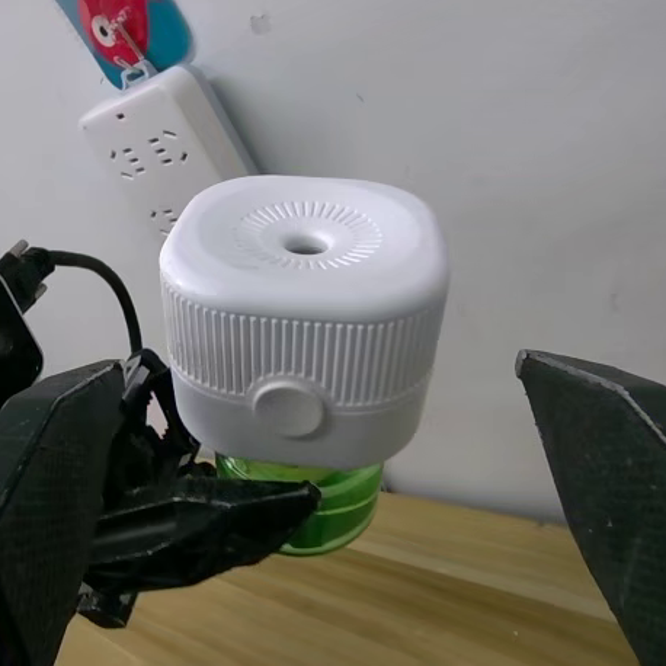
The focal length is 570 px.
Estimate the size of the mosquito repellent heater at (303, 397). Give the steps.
Actual size ~ 9.1 cm
Endpoints: (303, 178), (303, 553)
Size in the image = 553 - 178 = 375 px
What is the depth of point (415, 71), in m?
0.277
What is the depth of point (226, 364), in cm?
9.6
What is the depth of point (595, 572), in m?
0.080
